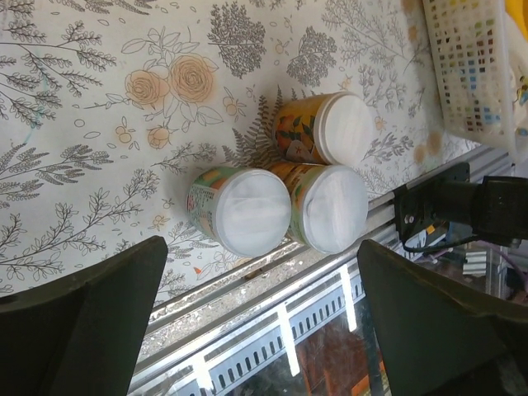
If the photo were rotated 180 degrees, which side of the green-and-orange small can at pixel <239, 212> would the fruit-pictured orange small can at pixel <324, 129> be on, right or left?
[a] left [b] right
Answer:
[a]
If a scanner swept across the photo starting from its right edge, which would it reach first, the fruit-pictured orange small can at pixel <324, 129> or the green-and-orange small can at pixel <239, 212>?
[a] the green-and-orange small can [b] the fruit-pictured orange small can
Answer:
[b]
